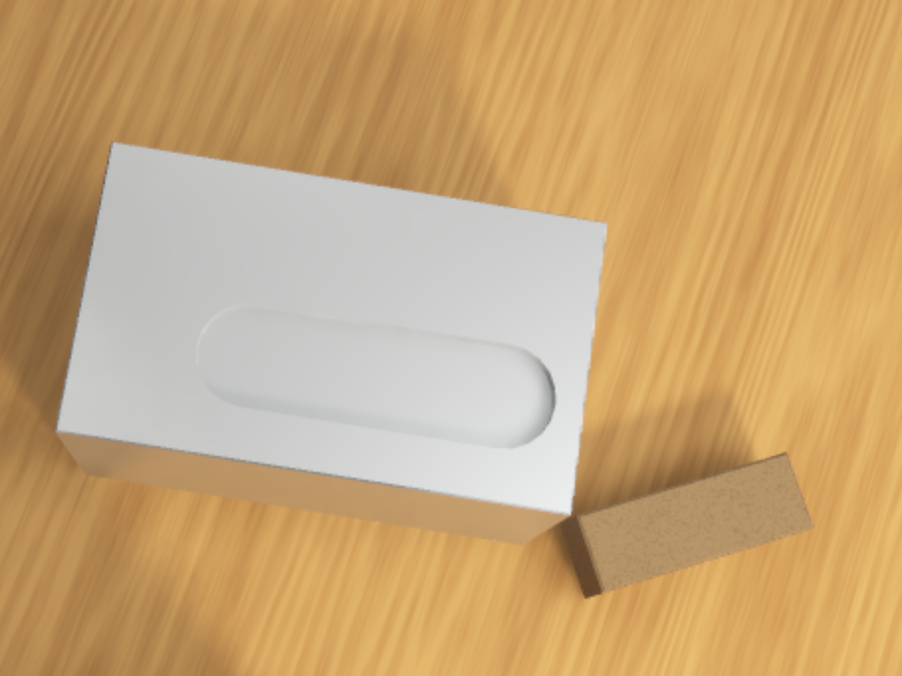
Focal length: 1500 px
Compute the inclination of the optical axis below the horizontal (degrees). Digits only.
74
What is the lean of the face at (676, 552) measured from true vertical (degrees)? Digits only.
90
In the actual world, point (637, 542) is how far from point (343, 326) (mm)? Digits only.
101
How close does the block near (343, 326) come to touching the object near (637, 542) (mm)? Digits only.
10
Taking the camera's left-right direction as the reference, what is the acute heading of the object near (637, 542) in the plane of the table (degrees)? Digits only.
18
